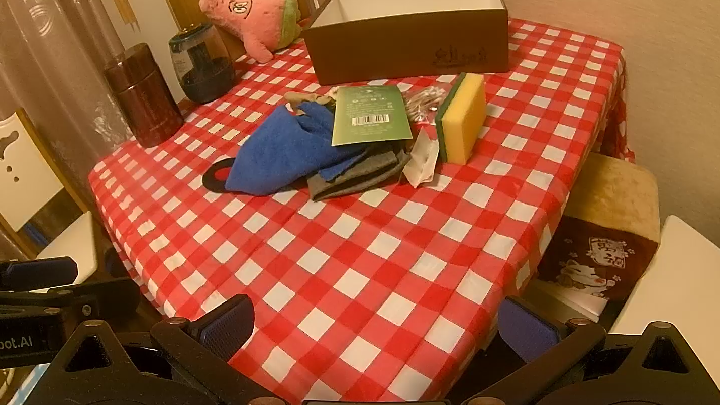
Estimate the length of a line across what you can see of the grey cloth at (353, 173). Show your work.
Actual size ≈ 12.6 cm
Edge pixels: (309, 189), (408, 154)
Size in the image = √((408 - 309)² + (189 - 154)²) = 105 px
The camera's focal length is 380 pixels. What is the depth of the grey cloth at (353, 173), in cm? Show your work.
Depth = focal length × actual size / size in the image = 380 × 12.6 / 105 = 45.6 cm
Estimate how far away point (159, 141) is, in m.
0.655
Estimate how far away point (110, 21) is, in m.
1.086
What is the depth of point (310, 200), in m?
0.463
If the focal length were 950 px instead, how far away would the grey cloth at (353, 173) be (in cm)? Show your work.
Depth = focal length × actual size / size in the image = 950 × 12.6 / 105 = 114.0 cm
